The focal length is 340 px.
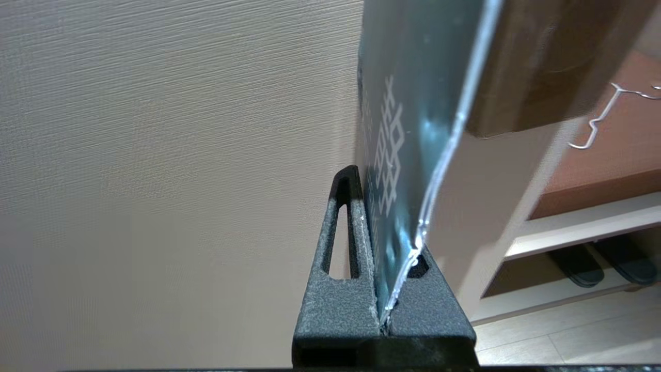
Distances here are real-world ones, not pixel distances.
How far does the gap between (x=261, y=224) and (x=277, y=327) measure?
0.562ft

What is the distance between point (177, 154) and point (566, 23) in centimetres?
18.6

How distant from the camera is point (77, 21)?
4.73 inches

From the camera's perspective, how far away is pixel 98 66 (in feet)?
0.434

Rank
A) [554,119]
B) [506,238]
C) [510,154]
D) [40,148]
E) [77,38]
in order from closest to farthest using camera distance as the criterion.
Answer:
[77,38], [40,148], [554,119], [510,154], [506,238]

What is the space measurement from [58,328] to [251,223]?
18.0 centimetres

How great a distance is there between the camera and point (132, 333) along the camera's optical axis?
285mm

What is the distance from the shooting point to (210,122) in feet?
0.528

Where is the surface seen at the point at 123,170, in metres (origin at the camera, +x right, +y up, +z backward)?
(-0.105, 0.010, -0.169)

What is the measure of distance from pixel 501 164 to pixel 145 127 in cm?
22.0

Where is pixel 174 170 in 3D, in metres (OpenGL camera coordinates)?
(-0.082, 0.010, -0.176)

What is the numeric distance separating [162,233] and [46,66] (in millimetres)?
110

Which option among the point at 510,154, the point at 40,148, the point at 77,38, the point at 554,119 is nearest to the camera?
the point at 77,38

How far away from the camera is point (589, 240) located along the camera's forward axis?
605mm

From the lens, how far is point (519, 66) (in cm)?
15.0

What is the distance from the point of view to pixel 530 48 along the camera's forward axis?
0.474 ft

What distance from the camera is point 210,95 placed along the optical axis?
0.151 metres

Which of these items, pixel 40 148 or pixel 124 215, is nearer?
pixel 40 148

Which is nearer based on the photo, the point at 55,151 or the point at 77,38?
the point at 77,38

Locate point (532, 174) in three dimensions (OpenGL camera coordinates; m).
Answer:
(0.152, 0.012, -0.251)

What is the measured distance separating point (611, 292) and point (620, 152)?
21.63 inches

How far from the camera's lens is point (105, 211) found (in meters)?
0.185
